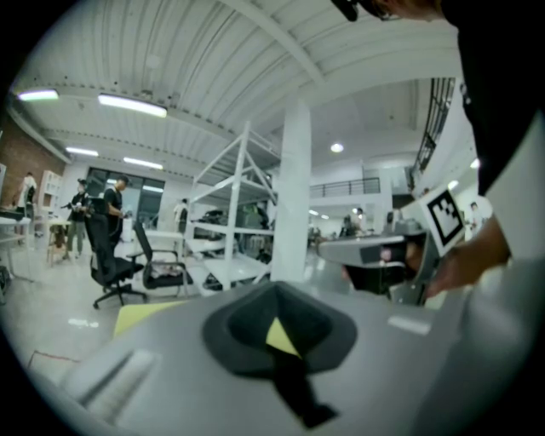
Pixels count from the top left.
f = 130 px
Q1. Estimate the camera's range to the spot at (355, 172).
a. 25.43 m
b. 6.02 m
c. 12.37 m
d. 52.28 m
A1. b.

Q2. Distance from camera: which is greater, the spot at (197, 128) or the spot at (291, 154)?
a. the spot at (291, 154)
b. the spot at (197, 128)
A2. b.

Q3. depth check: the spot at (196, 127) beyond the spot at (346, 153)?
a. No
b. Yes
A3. a.

